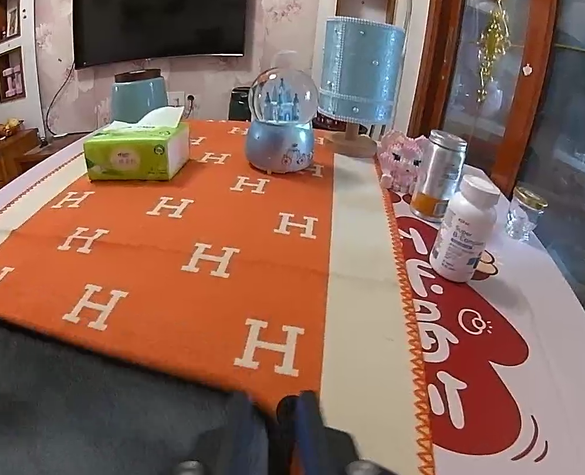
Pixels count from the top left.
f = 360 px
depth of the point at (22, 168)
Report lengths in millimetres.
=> about 1828 mm
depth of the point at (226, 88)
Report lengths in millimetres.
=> about 1927 mm
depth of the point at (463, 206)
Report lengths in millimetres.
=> about 309 mm
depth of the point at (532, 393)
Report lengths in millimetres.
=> about 225 mm
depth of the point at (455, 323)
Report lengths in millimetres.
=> about 286 mm
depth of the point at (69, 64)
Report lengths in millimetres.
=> about 1826 mm
